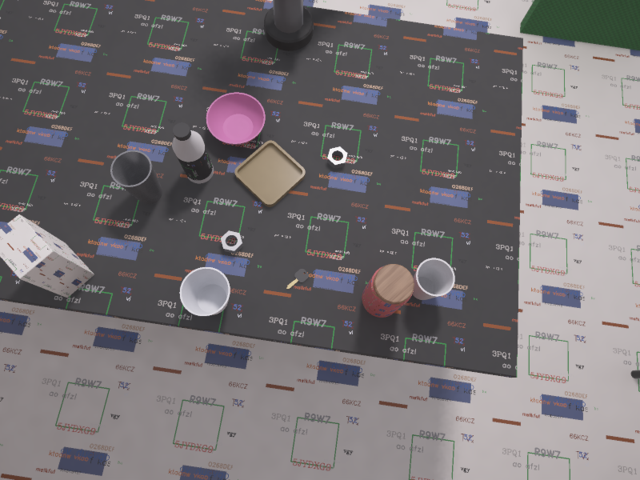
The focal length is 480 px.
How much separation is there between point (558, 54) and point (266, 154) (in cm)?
162.9

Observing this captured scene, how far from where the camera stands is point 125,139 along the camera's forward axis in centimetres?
103.3

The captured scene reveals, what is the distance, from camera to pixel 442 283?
0.92 m

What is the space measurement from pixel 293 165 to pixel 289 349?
799 mm

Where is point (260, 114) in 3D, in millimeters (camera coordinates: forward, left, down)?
(1033, 129, -272)

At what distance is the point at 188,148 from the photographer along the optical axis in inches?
34.80

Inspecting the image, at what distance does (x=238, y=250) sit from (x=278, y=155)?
0.745 ft

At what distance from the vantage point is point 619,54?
2.05m

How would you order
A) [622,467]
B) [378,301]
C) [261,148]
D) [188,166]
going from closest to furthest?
[378,301], [188,166], [261,148], [622,467]

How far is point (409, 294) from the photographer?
2.632 feet

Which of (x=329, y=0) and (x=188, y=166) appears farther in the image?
(x=329, y=0)

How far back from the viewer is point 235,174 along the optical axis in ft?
3.29

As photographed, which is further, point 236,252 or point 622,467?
point 622,467

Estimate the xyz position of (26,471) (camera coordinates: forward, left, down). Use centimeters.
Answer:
(148.0, 90.8, 71.7)

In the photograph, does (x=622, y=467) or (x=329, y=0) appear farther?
(x=329, y=0)

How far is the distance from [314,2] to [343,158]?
135.1 cm

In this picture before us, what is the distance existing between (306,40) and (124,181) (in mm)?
524

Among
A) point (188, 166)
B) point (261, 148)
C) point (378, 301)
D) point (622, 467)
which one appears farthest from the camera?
point (622, 467)

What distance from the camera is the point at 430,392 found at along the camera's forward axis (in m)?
1.60

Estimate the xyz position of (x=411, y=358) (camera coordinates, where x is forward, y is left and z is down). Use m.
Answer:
(0.919, -0.176, 0.227)

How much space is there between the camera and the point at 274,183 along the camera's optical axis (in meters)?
1.01

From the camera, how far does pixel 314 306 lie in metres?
0.94

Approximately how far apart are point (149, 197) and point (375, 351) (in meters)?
0.54
